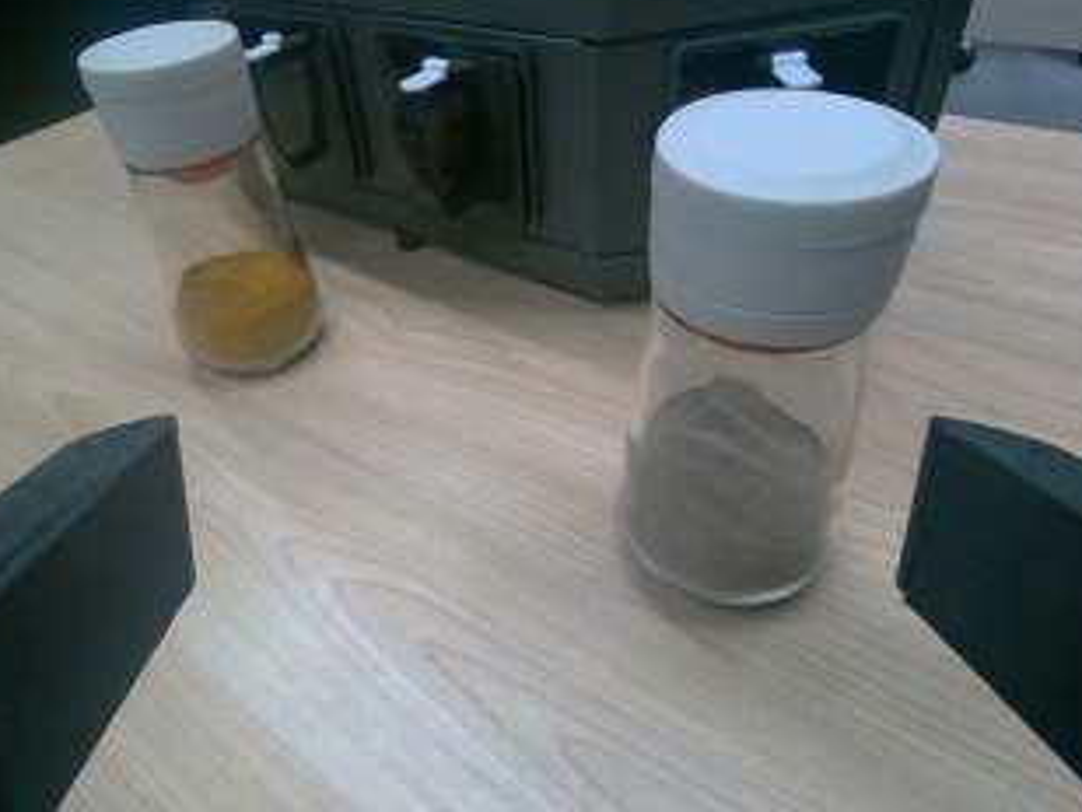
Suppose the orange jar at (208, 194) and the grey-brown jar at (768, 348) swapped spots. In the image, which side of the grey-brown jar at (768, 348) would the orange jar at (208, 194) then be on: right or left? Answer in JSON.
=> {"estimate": "right"}
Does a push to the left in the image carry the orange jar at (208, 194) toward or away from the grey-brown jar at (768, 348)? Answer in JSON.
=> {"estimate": "away from"}
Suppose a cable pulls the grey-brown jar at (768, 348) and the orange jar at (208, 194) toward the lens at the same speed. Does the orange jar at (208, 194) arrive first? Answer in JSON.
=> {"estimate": "no"}
